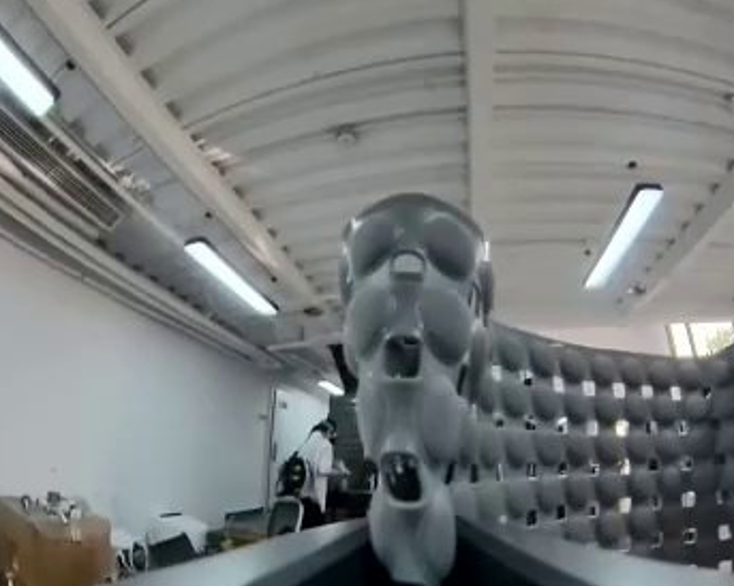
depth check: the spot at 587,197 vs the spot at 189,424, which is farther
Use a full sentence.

Of the spot at 587,197 and the spot at 189,424, the more distant from the viewpoint is the spot at 189,424.

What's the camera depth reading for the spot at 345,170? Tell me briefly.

The spot at 345,170 is at a depth of 2.04 m.

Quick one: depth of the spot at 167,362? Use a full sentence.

In this image, the depth of the spot at 167,362 is roughly 3.19 m.

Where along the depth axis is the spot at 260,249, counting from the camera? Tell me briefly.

The depth of the spot at 260,249 is 2.50 m.

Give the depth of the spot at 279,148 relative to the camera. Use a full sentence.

The spot at 279,148 has a depth from the camera of 1.91 m.

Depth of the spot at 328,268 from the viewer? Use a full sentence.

Seen from the camera, the spot at 328,268 lies at a depth of 3.03 m.

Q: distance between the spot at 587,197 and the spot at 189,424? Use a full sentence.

The segment joining the spot at 587,197 and the spot at 189,424 has a length of 4.33 m.

